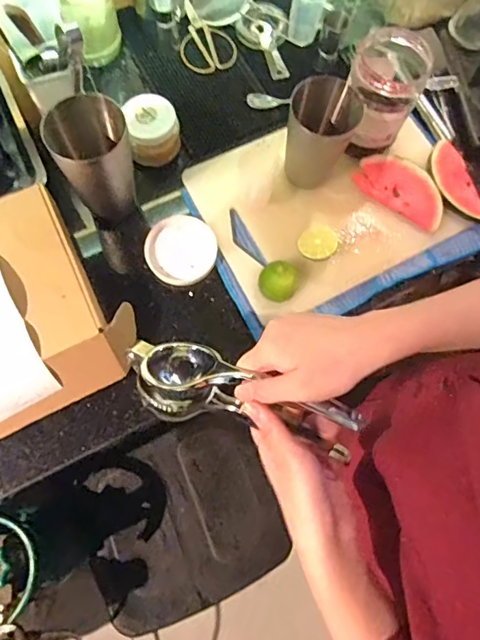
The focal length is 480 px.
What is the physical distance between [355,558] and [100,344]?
316mm

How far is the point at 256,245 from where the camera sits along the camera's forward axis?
2.085ft

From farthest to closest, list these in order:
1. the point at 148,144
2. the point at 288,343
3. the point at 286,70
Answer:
the point at 286,70, the point at 148,144, the point at 288,343

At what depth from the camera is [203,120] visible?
764 mm

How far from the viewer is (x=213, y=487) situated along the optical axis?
91.9cm

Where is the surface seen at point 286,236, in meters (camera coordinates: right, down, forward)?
(0.063, -0.116, 0.644)

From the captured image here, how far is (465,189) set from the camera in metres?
0.650

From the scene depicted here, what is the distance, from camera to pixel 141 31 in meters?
0.710

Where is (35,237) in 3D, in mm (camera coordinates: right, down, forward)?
(-233, -96, 542)

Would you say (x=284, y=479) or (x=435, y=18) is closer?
(x=284, y=479)

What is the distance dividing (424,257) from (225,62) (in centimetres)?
41.8

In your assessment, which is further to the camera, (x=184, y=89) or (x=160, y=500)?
(x=160, y=500)

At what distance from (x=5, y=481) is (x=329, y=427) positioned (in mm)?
370

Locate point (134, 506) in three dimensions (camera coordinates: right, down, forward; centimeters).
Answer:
(-18.6, 32.2, 89.1)

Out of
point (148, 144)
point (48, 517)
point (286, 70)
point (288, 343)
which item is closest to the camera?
point (288, 343)

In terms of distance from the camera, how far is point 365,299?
62.7 cm

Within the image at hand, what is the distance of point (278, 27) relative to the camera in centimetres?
71.3

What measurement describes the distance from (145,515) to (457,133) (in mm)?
812

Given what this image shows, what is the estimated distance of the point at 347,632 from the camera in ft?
1.158

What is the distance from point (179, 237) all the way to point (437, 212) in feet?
1.153

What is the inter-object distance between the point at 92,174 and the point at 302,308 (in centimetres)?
29.3

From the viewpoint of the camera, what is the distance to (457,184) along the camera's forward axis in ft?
2.128

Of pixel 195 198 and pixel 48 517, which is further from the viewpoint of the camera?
pixel 48 517
